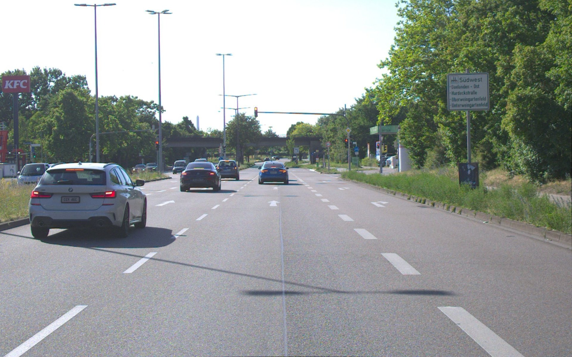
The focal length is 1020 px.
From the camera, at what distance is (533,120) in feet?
121

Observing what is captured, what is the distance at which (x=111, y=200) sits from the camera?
1851 centimetres

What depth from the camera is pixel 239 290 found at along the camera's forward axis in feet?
38.6

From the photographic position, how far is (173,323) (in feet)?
31.0

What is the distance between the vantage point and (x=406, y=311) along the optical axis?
10.2 meters

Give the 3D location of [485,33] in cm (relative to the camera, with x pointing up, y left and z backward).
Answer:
(614, -876, -4443)

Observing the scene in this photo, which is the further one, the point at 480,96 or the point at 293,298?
the point at 480,96

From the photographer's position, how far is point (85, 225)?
1912 centimetres

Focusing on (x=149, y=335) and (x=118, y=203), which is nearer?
(x=149, y=335)

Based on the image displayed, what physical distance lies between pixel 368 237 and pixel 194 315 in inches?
407

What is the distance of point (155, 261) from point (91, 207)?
390 cm

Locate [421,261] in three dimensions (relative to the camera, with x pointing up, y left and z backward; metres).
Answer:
(-1.29, -2.04, -15.19)

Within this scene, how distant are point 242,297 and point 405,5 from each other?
65808mm

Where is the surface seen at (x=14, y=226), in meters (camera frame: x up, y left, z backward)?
(-1.11, 5.81, -22.01)

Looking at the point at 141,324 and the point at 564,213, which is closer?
the point at 141,324

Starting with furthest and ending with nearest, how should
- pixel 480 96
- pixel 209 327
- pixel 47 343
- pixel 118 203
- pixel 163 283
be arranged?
1. pixel 480 96
2. pixel 118 203
3. pixel 163 283
4. pixel 209 327
5. pixel 47 343

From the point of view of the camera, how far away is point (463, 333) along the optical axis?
8.86m

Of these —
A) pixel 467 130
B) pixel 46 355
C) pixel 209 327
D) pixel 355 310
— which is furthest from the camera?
pixel 467 130

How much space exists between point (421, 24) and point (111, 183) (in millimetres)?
55894

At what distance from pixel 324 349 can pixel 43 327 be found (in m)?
2.65

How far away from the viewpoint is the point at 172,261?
14.9 meters

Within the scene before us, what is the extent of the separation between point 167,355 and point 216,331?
1200 mm

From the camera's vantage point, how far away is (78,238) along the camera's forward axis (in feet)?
61.9
